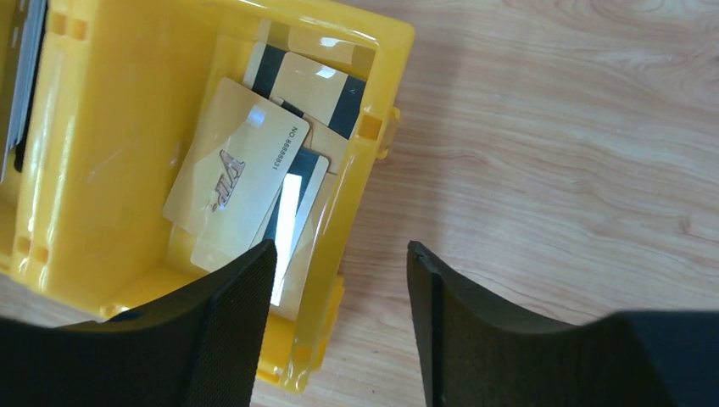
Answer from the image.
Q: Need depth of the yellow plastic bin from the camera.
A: About 14.9 centimeters
